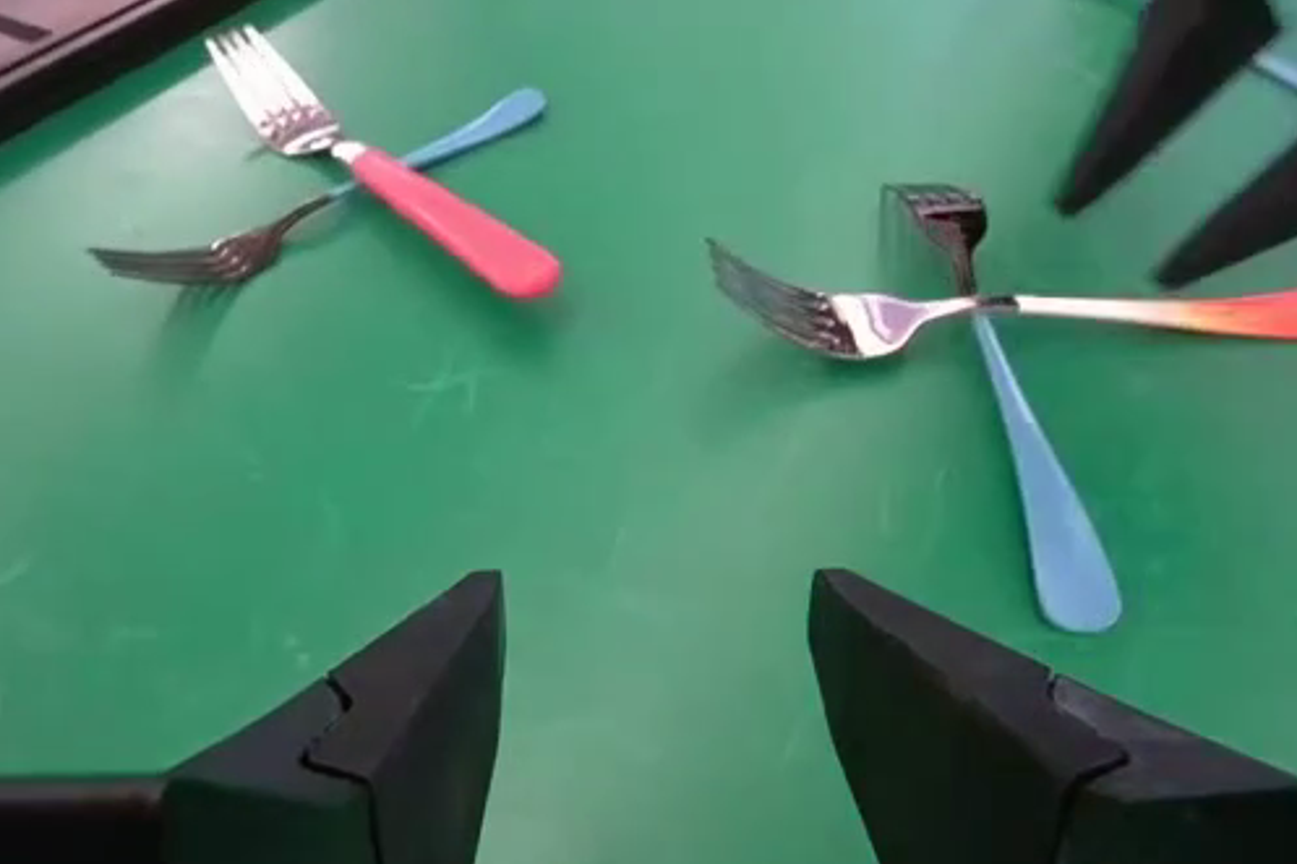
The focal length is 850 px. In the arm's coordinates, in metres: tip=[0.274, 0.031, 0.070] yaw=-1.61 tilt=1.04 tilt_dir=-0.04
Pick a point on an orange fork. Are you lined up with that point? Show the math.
Orange fork: pixel (1152, 314)
Where the gripper would land if lowered vertically: (630, 808)
Error right in the picture ≈ 0.160 m
Error up in the picture ≈ 0.140 m
Picture right, in the arm's axes = (cos(yaw), sin(yaw)) = (cos(-1.61), sin(-1.61)) = (-0.039, -0.999)
Picture up, in the arm's axes = (-sin(yaw), cos(yaw)) = (0.999, -0.039)
Move = error right * picture right + error up * picture up = 0.160 * (-0.039, -0.999) + 0.140 * (0.999, -0.039) = (0.134, -0.165) m
Target = tip + move = (0.274, 0.031) + (0.134, -0.165) = (0.408, -0.134) m
Length of the move = sqrt(0.134^2 + (-0.165)^2) = 0.213 m
Lined up (within 0.02 m)? 0.213 >= 0.02, so no
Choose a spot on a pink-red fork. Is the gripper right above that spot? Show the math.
Pink-red fork: pixel (424, 207)
Where the gripper would land if lowered vertically: (630, 808)
Error right in the picture ≈ -0.062 m
Error up in the picture ≈ 0.181 m
Picture right, in the arm's axes = (cos(yaw), sin(yaw)) = (cos(-1.61), sin(-1.61)) = (-0.039, -0.999)
Picture up, in the arm's axes = (-sin(yaw), cos(yaw)) = (0.999, -0.039)
Move = error right * picture right + error up * picture up = -0.062 * (-0.039, -0.999) + 0.181 * (0.999, -0.039) = (0.183, 0.055) m
Target = tip + move = (0.274, 0.031) + (0.183, 0.055) = (0.457, 0.086) m
Length of the move = sqrt(0.183^2 + 0.055^2) = 0.191 m
Lined up (within 0.02 m)? 0.191 >= 0.02, so no
